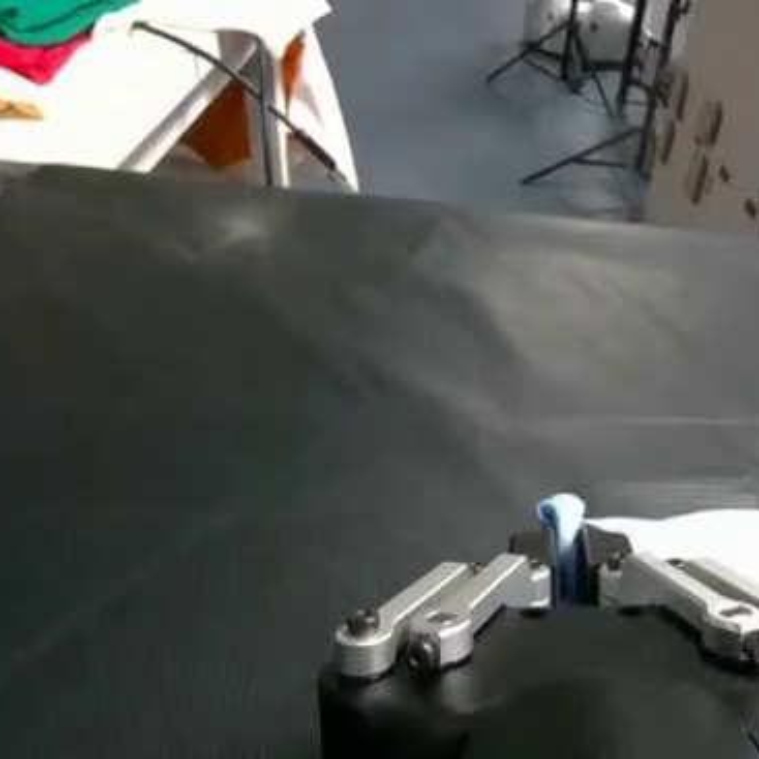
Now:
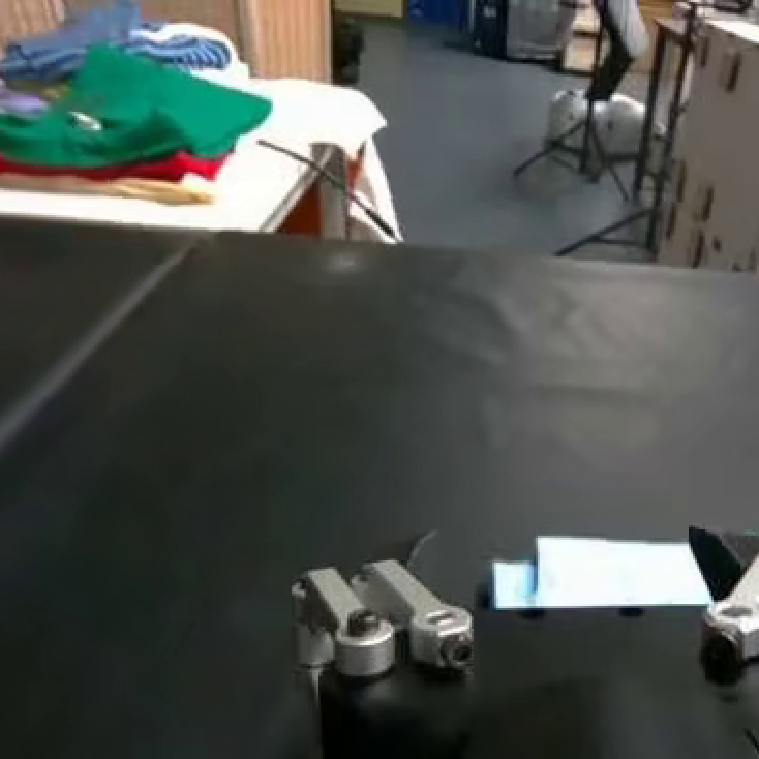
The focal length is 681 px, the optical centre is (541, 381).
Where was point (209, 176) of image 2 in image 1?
[39, 74]
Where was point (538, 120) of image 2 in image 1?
[514, 20]
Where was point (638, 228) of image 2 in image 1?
[625, 149]
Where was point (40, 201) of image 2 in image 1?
out of view
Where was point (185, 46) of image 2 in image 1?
out of view
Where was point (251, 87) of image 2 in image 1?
out of view
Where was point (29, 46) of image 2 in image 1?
out of view
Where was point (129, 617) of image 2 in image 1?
out of view
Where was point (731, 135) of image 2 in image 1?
[748, 42]
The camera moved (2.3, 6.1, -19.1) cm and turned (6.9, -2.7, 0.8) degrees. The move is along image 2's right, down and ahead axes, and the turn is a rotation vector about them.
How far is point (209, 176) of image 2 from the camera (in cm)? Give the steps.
In image 1: (39, 74)
Lens distortion: small
Without the rotation = (39, 74) rotated by (-6.9, 2.7, -0.8) degrees = (104, 182)
Disparity in x = 104 − 209 = -105 px
Pixels from centre = 104 − 541 = -437 px
Depth = (focal length × move right − pixels from centre × move ahead) / disparity = (681 × 2.3 − (-437) × (-19.1)) / (-105) = (1566.3 − 8346.7) / (-105) = -6780.4 / (-105) = 64.6 cm
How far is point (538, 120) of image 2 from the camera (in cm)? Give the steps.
In image 1: (514, 20)
Lens distortion: small
Without the rotation = (514, 20) rotated by (-6.9, 2.7, -0.8) degrees = (543, 120)
Disparity in x = 543 − 538 = 5 px, too small to triangulate
Depth ≈ 408.2 cm
